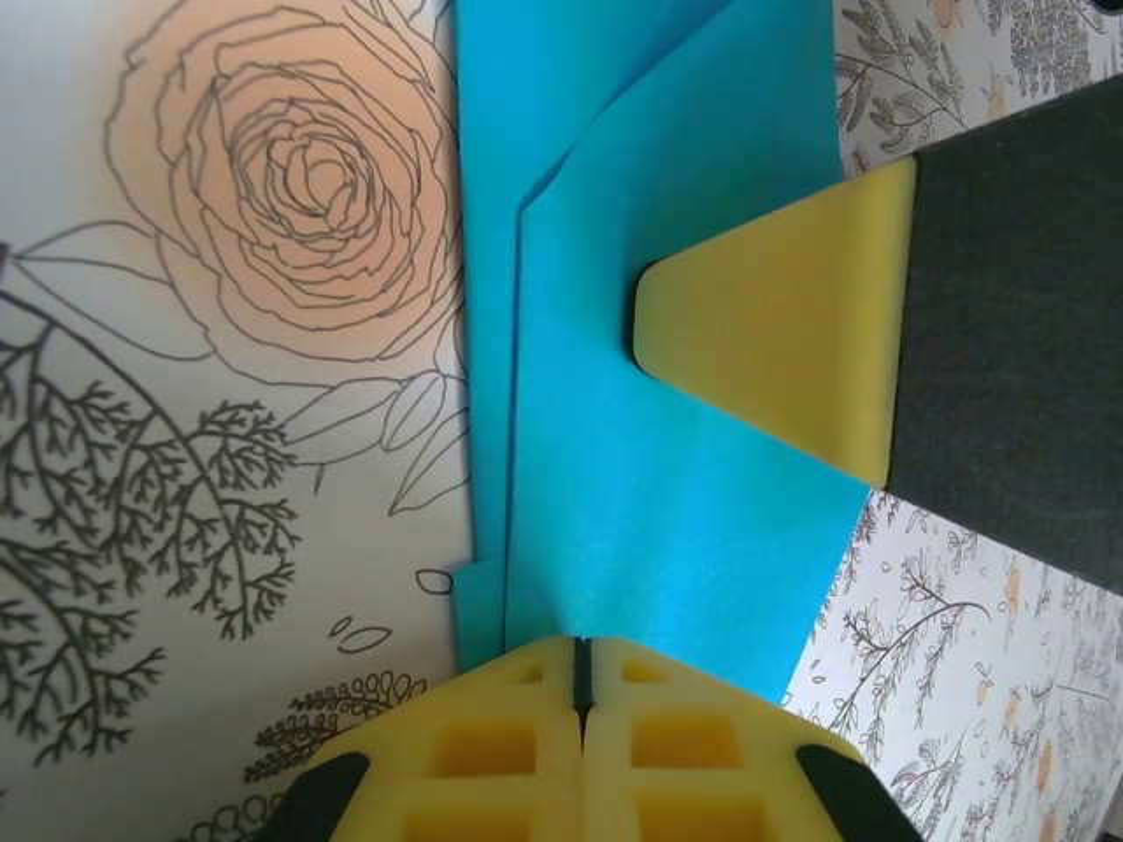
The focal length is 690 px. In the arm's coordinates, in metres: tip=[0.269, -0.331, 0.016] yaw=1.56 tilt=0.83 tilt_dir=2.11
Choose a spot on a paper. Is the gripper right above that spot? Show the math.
Paper: at (667, 528)
Going straight down, the gripper lands at: (567, 666)
Offset right in the picture ≈ 0.020 m
Offset up in the picture ≈ 0.017 m
Picture right, in the arm's axes = (cos(yaw), sin(yaw)) = (cos(1.56), sin(1.56)) = (0.011, 1.000)
Picture up, in the arm's axes = (-sin(yaw), cos(yaw)) = (-1.000, 0.011)
Move = offset right × picture right + offset up × picture up = 0.020 × (0.011, 1.000) + 0.017 × (-1.000, 0.011) = (-0.017, 0.020) m
New position = tip + move = (0.269, -0.331) + (-0.017, 0.020) = (0.252, -0.311) m
Length of the move = √((-0.017)² + 0.020²) = 0.026 m
Lined up (within 0.02 m)? 0.026 ≥ 0.02, so no
